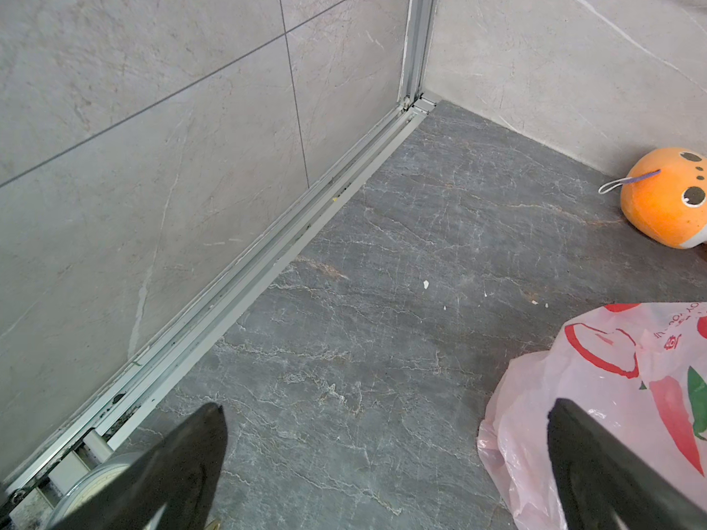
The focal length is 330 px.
which way to nudge the arm for the plastic bag at x=683, y=376, left or right -> right
How far in the gripper's pointing direction does the plastic bag at x=683, y=376 lie beyond the fingertips in cm? Digits only. -> 8.7
